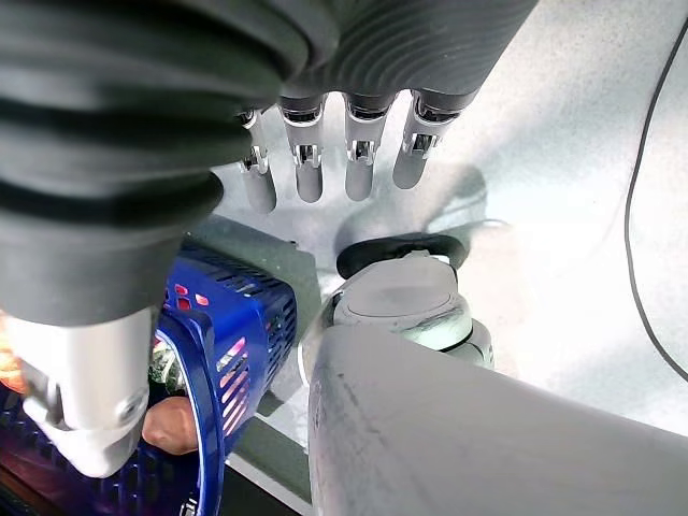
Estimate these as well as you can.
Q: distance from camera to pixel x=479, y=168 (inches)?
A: Approx. 20.7 inches
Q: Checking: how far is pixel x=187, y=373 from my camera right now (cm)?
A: Approx. 27.4 centimetres
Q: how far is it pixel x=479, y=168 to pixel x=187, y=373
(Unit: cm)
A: Approx. 49.5 centimetres
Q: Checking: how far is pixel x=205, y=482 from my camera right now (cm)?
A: Approx. 29.8 centimetres
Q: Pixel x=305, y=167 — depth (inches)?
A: Approx. 6.9 inches
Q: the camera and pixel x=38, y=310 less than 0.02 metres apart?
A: No
